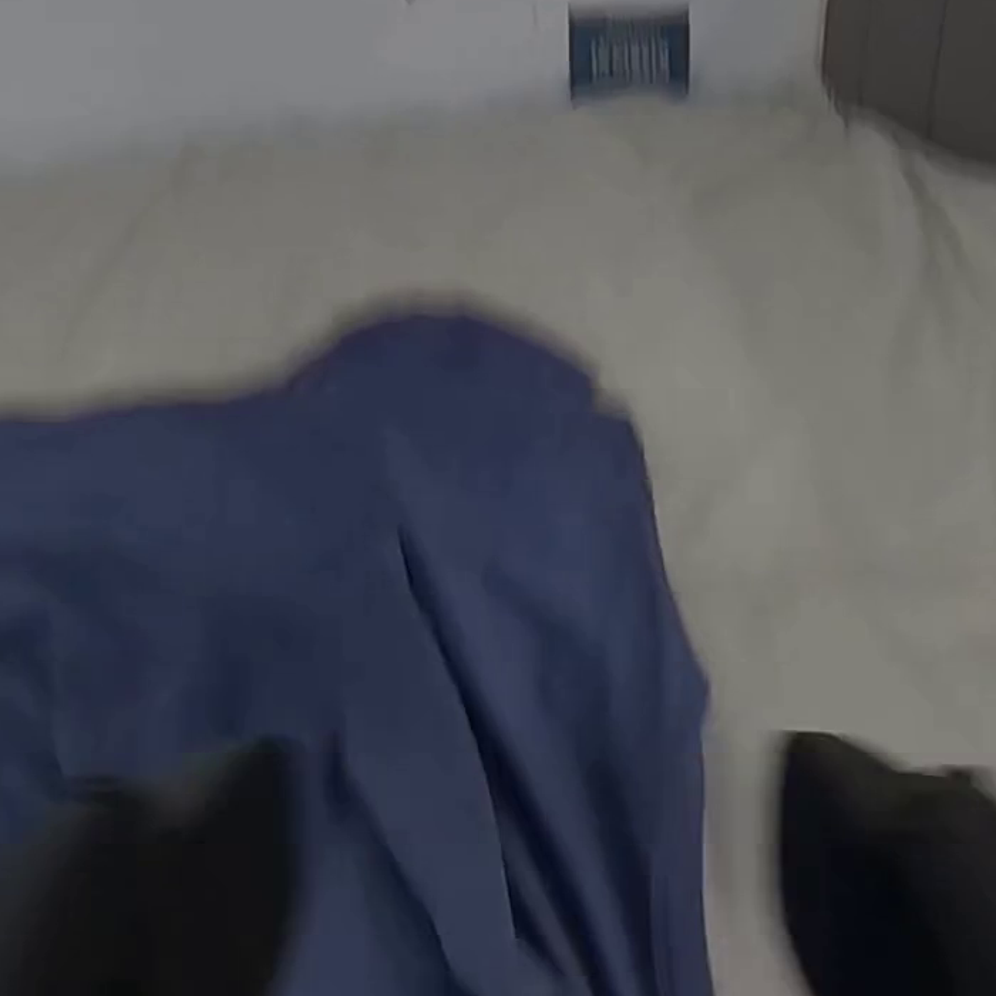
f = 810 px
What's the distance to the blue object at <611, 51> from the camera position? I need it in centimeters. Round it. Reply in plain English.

Approximately 109cm.

